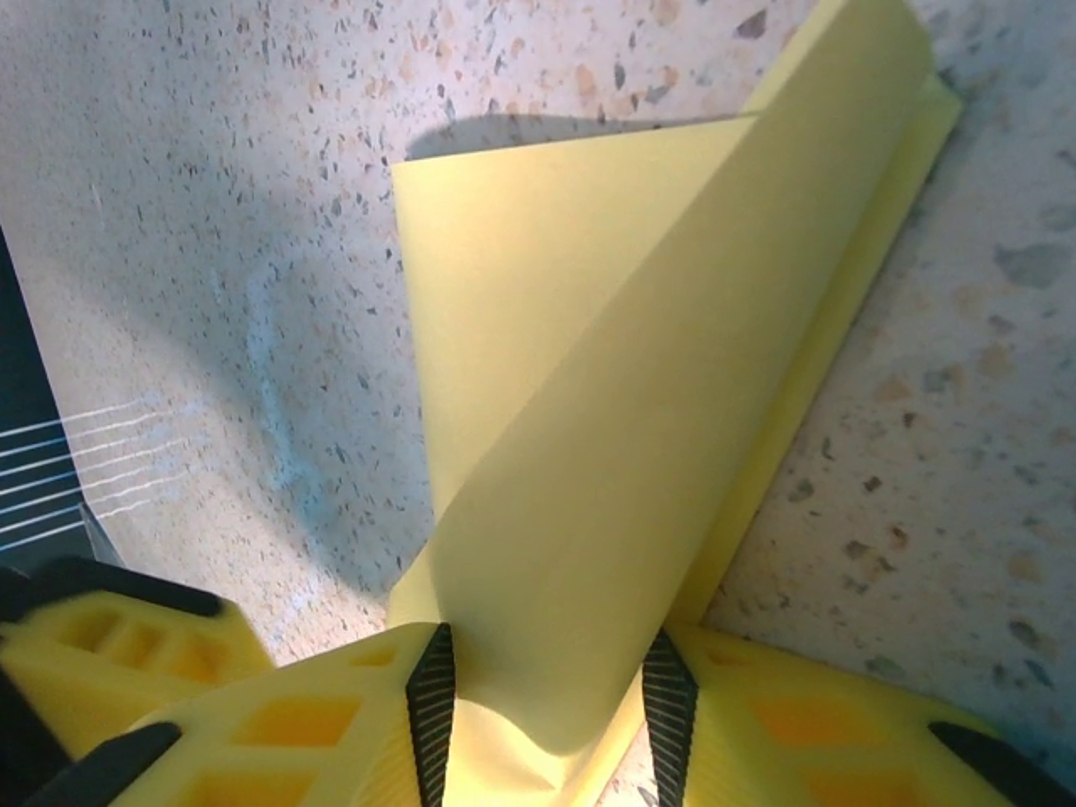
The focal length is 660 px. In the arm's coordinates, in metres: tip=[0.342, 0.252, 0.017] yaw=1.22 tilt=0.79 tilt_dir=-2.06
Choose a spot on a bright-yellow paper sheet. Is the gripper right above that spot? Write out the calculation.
Bright-yellow paper sheet: at (636, 301)
Where the gripper would land: (550, 654)
Error right in the image: about 0.008 m
Error up in the image: about 0.051 m
Image right, in the arm's axes = (cos(yaw), sin(yaw)) = (cos(1.22), sin(1.22)) = (0.344, 0.939)
Image up, in the arm's axes = (-sin(yaw), cos(yaw)) = (-0.939, 0.344)
Move = error right * image right + error up * image up = 0.008 * (0.344, 0.939) + 0.051 * (-0.939, 0.344) = (-0.045, 0.025) m
Goal = tip + move = (0.342, 0.252) + (-0.045, 0.025) = (0.297, 0.277) m
Distance to move = sqrt((-0.045)^2 + 0.025^2) = 0.051 m
Lined up (within 0.02 m)? 0.051 >= 0.02, so no
